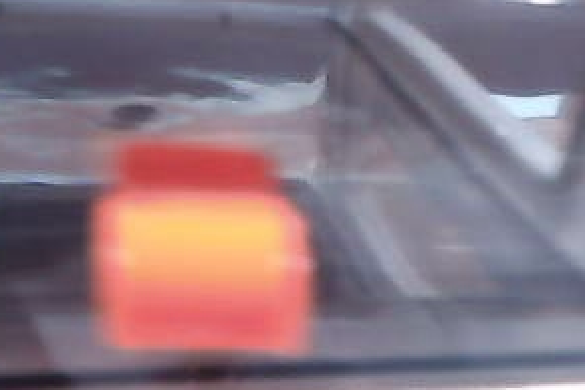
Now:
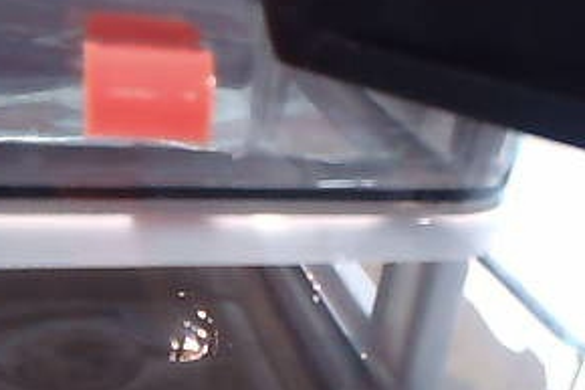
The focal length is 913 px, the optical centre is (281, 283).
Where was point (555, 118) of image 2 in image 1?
moved
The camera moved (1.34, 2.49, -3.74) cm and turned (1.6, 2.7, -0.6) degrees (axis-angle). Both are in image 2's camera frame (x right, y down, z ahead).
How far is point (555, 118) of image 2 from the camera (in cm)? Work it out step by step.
Same point in image 1: it moved, so can't triangulate
Depth ≈ 10.2 cm
